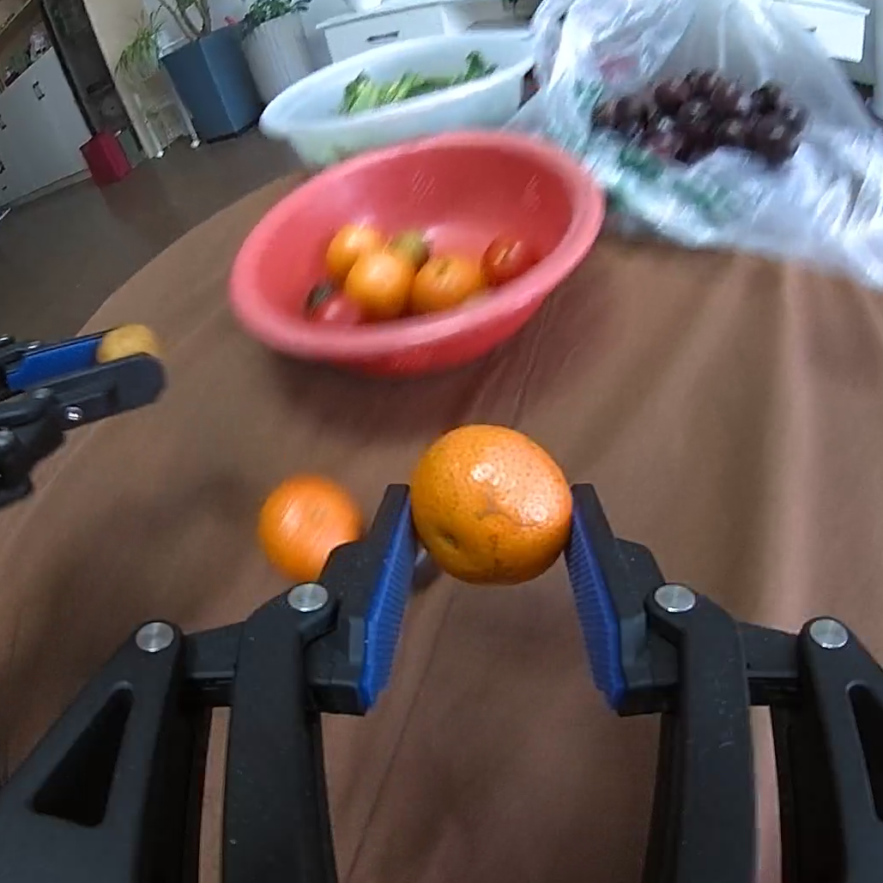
In reality, the orange @ (488, 497) is 3 cm wide.
The depth of the red bowl is 33 cm.
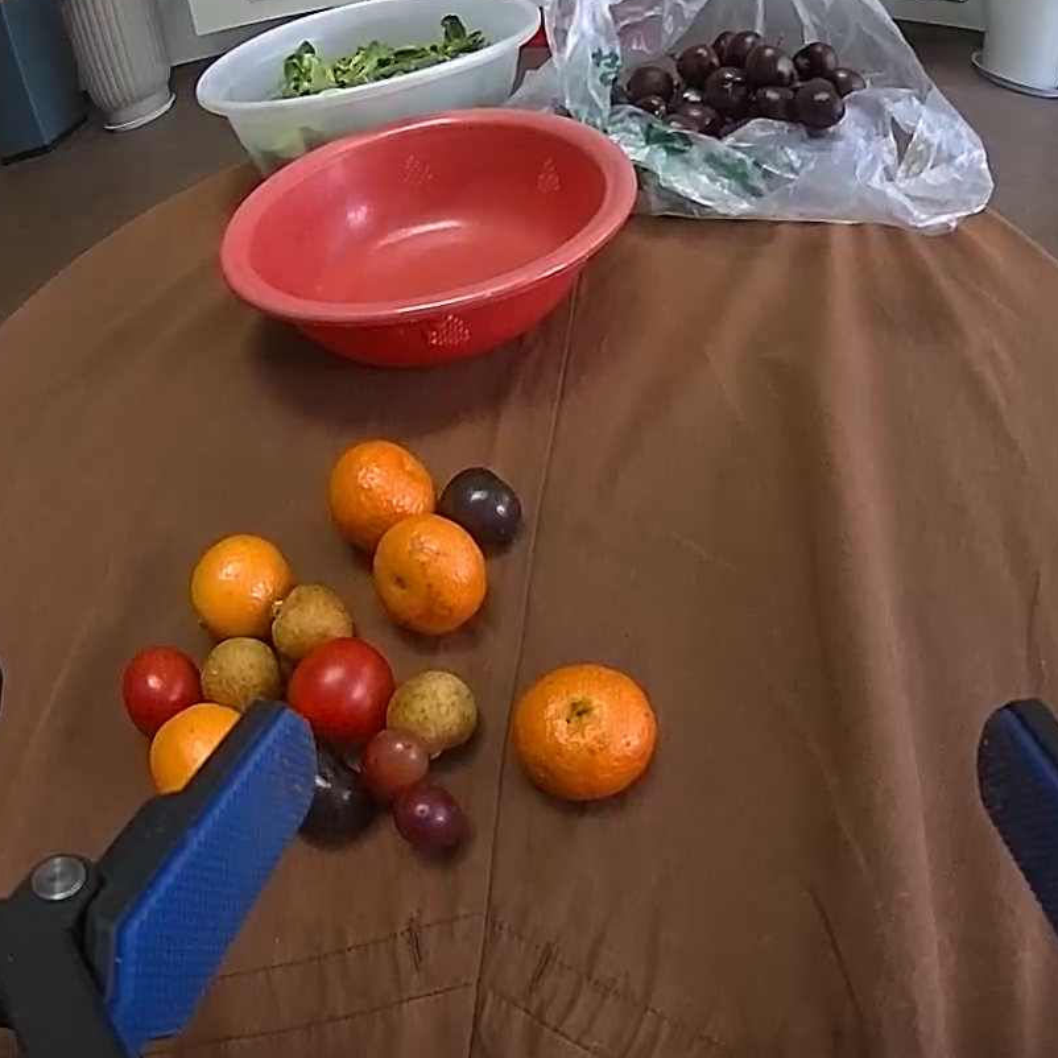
In reality, the tangerine @ (586, 724) is 4 cm wide.
The depth of the tangerine @ (586, 724) is 21 cm.
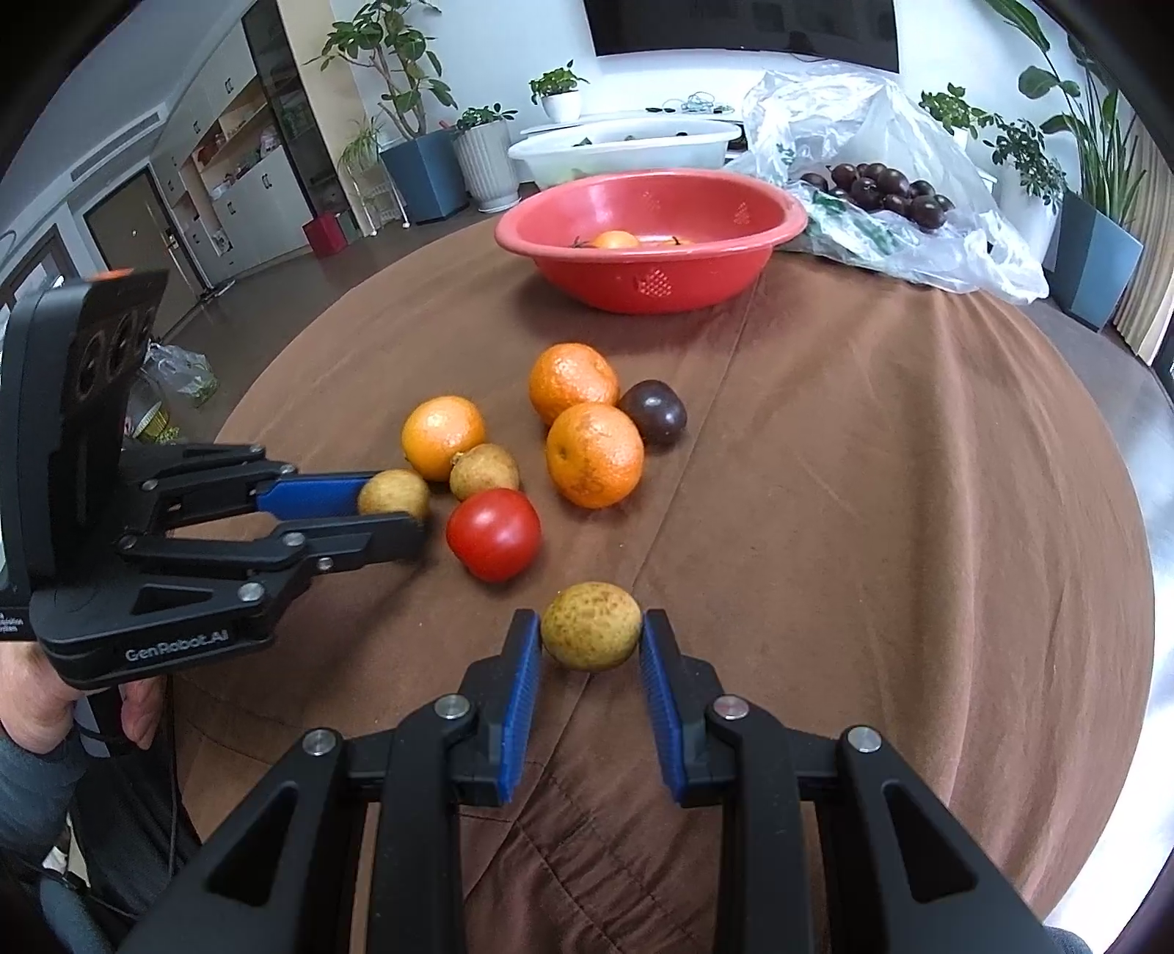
In reality, the tomato @ (495, 531) is 3 cm wide.
The depth of the red bowl is 27 cm.
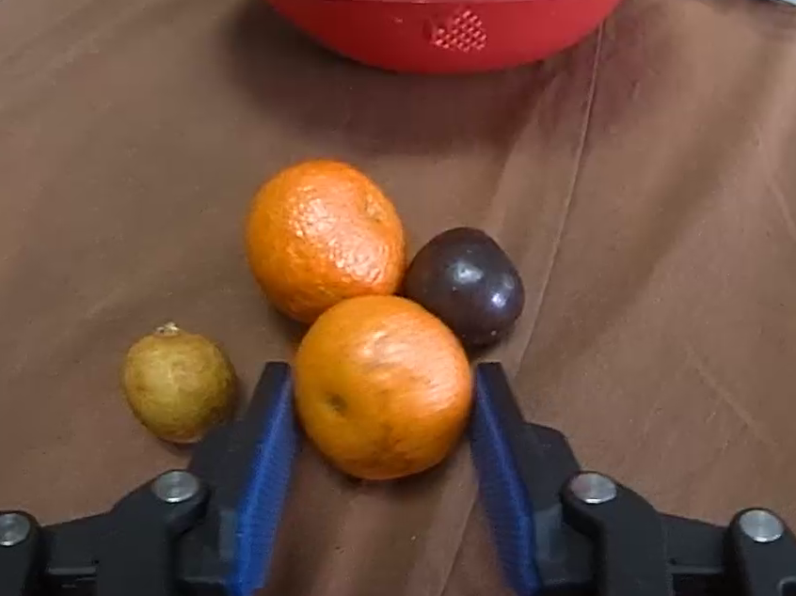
The depth of the yellow-green fruit @ (178, 377) is 12 cm.
